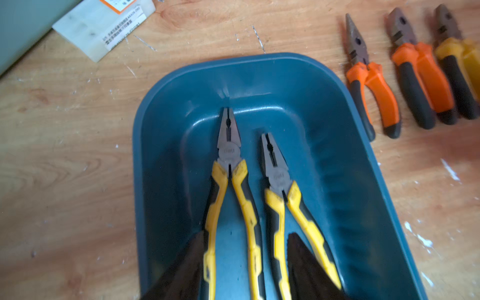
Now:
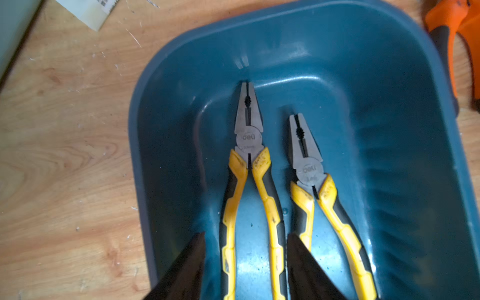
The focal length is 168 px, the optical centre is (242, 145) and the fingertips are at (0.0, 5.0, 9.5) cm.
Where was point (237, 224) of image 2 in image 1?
[218, 231]
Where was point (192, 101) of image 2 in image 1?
[181, 121]
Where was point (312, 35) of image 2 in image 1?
[274, 78]
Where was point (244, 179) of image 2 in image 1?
[225, 186]
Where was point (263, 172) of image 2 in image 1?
[241, 179]
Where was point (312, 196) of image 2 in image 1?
[282, 199]
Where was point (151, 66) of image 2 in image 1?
[154, 89]
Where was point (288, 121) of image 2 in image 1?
[260, 139]
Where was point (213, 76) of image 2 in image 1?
[201, 101]
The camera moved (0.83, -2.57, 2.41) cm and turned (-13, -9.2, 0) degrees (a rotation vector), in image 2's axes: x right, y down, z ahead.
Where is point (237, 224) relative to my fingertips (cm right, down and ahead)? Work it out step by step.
In image 1: (218, 231)
Lens distortion: small
With the camera's turn undone = (218, 231) rotated by (13, 9.2, 0) degrees = (246, 187)
Shift in y = 187 − 224 = -37 px
Pixels from centre = 187 − 145 = 42 px
Depth = (focal length × move down − pixels from centre × move ahead) ÷ shift = (168 × (-2.57) − 42 × 2.41) ÷ (-37) = (-431.76 − 101.22) ÷ (-37) = -532.98 ÷ (-37) = 14.4 cm
Right of the camera ≈ -0.4 cm
Down from the camera ≈ 6.3 cm
From the fingertips = (right, down, depth) − fingertips = (-0.4, 6.3, 14.4) − (0.0, 5.0, 9.5) = (-0.4, 1.3, 4.9) cm
Would the fingertips close on that exact spot? no
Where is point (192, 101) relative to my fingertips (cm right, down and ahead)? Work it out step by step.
In image 1: (181, 121)
Lens distortion: small
With the camera's turn undone = (181, 121) rotated by (13, 9.2, 0) degrees = (208, 82)
Shift in y = 82 − 101 = -19 px
Pixels from centre = 82 − 145 = -63 px
Depth = (focal length × move down − pixels from centre × move ahead) ÷ shift = (168 × (-2.57) − (-63) × 2.41) ÷ (-19) = (-431.76 − (-151.83)) ÷ (-19) = -279.93 ÷ (-19) = 14.7 cm
Right of the camera ≈ -4.3 cm
Down from the camera ≈ -3.6 cm
From the fingertips = (right, down, depth) − fingertips = (-4.3, -3.6, 14.7) − (0.0, 5.0, 9.5) = (-4.3, -8.6, 5.2) cm
Would the fingertips close on that exact spot? no
